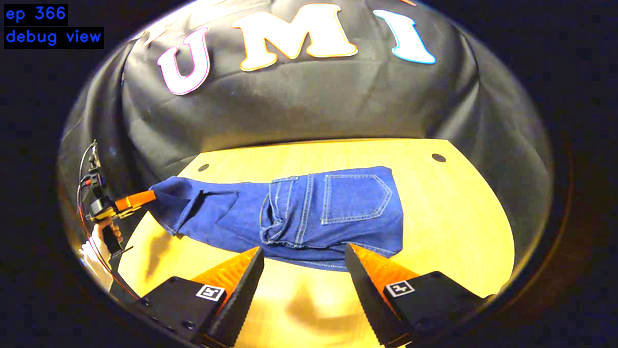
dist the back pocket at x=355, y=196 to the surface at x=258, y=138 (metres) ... 0.445
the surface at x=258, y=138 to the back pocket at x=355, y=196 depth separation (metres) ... 0.293
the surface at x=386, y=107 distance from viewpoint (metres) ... 0.465
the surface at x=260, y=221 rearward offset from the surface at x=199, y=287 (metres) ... 0.246
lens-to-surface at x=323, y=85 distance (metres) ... 0.434
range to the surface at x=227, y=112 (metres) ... 0.495
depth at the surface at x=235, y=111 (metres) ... 0.494
